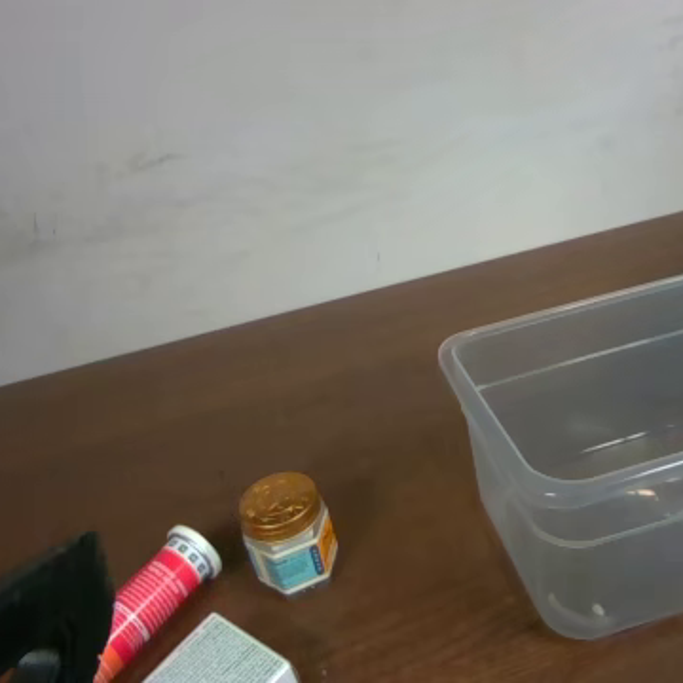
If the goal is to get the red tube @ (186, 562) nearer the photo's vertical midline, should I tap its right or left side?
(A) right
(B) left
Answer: (B) left
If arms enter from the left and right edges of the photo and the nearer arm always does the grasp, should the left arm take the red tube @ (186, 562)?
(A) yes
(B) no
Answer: (A) yes
